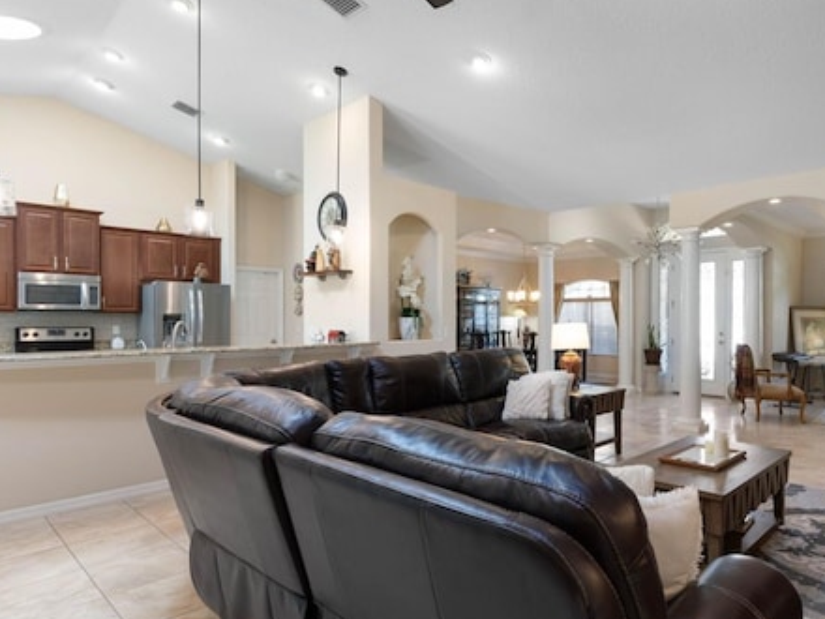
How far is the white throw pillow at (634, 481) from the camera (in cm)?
141.6
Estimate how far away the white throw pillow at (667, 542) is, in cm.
131.7
